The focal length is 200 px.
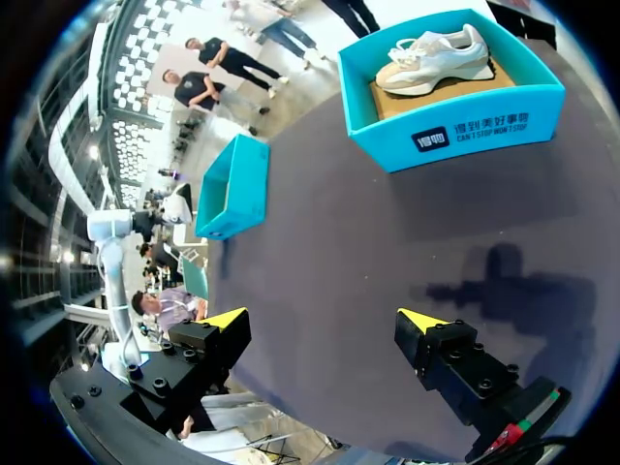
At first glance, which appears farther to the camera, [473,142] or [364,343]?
[364,343]

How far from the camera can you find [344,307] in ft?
1.32

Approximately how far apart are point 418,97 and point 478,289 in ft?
1.31

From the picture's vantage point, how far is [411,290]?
32.0 centimetres

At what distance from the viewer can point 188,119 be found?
4.81 m

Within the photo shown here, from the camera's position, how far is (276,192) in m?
0.61

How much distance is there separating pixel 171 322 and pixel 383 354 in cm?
182.9

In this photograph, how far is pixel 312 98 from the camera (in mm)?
1876

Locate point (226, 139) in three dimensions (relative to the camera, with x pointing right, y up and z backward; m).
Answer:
(-1.943, 1.964, -3.404)

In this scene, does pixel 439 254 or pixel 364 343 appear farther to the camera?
pixel 364 343

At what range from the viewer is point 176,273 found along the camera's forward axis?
373.6cm

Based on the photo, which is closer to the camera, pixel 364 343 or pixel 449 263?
pixel 449 263

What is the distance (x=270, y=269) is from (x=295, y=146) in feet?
1.26

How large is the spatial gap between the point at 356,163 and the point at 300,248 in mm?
245

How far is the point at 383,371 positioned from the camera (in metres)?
0.32

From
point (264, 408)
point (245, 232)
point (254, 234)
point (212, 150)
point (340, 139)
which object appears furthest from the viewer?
point (212, 150)

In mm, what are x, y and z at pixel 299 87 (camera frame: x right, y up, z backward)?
(-305, 1944, -2098)

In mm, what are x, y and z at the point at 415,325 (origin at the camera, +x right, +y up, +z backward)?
(47, -45, -91)

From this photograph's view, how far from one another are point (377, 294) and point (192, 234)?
100.34 inches

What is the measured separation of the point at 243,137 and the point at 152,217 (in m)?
0.45

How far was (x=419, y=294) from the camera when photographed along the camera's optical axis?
0.31m

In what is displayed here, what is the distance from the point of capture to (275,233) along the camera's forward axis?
1.920 ft

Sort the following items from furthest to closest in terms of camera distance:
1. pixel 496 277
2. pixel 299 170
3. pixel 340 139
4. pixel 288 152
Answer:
pixel 288 152 → pixel 299 170 → pixel 340 139 → pixel 496 277
